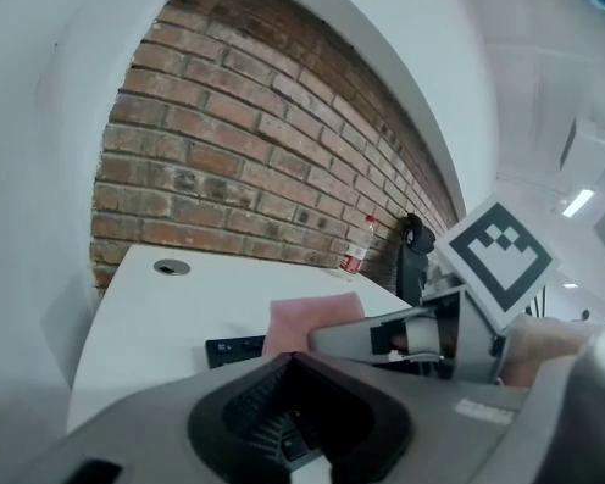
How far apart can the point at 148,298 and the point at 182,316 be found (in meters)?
0.06

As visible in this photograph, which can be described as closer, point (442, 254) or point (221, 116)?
point (442, 254)

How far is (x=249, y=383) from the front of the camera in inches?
2.51

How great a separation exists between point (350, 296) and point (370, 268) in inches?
30.03

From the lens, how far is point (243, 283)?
33.8 cm

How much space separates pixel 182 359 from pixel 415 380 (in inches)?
7.66

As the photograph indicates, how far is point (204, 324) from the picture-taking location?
196mm

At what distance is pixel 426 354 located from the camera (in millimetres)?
94

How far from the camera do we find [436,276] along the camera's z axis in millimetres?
129

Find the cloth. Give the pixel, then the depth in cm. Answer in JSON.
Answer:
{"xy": [306, 321], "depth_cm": 16.3}

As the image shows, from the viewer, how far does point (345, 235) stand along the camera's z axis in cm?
67.8

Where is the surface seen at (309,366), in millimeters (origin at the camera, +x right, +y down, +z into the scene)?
(4, 65, 83)

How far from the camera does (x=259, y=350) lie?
0.519 ft

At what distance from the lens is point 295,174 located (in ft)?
1.58

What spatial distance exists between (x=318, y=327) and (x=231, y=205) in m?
0.35

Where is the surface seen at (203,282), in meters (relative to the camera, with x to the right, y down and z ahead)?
(-0.172, 0.067, 0.286)

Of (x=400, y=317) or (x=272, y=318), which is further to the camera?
(x=272, y=318)

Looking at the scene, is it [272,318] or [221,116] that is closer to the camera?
[272,318]
